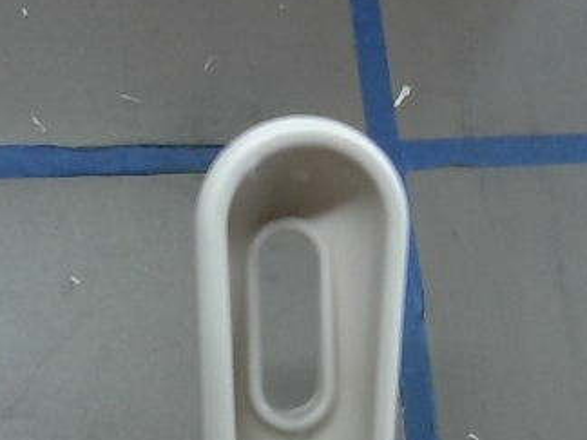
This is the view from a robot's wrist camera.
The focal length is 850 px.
Question: Estimate, in the real 3D scene, the distance from pixel (86, 67) to pixel (294, 129).
1. 6.6 centimeters 2. 3.2 centimeters 3. 13.8 centimeters
Answer: 3

Question: I need to know: is pixel (86, 67) over 51 centimeters from the camera?
1. Yes 2. No
Answer: 2

Question: How far back from the lens is pixel (26, 437)?
1. 22.1 centimeters 2. 11.7 centimeters
Answer: 1

Question: If I'm looking through this camera, how far away is pixel (294, 129)?
1. 13.5 centimeters 2. 24.6 centimeters
Answer: 1

Question: Estimate, in the real 3D scene, the distance from pixel (580, 431) to pixel (520, 98).
1. 10.5 centimeters 2. 19.6 centimeters
Answer: 1

Question: Depth check: which is nearer the camera, pixel (254, 236) or pixel (0, 109)?
1. pixel (254, 236) 2. pixel (0, 109)
Answer: 1

Question: Is pixel (580, 431) out past 50 centimeters from the camera?
1. Yes 2. No
Answer: 2

